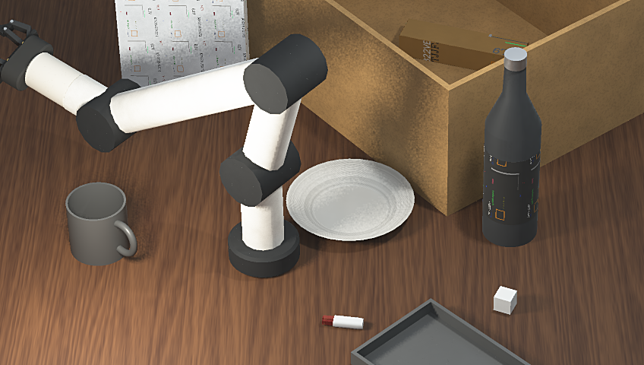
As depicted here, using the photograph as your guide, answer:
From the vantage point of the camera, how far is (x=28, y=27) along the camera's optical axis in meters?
3.590

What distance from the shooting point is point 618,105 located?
3.611 meters

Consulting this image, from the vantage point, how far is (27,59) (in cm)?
354.8

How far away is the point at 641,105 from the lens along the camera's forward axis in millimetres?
3647

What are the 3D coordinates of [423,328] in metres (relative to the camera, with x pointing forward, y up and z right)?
(3.304, -0.193, 0.134)

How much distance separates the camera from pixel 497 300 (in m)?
3.321

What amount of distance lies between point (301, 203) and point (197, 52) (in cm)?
30.6

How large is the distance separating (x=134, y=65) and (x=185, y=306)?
470 mm

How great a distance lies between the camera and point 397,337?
3.293m

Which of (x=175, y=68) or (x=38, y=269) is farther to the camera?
(x=175, y=68)

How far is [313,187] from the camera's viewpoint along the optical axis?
352.4 cm

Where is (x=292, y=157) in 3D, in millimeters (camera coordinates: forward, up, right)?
(3319, 33, -40)

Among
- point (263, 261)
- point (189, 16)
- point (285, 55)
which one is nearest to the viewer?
point (285, 55)

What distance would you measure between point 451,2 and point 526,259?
2.002 ft

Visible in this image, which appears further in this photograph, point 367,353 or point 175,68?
point 175,68

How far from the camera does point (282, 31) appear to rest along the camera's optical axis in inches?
143.77

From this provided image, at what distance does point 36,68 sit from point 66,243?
0.261m
